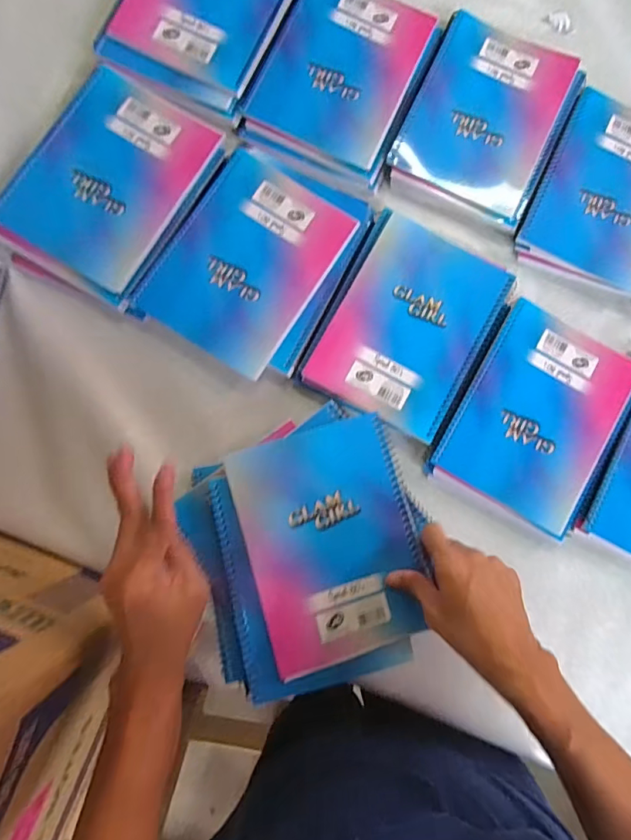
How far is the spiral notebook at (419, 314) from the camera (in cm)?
47.7
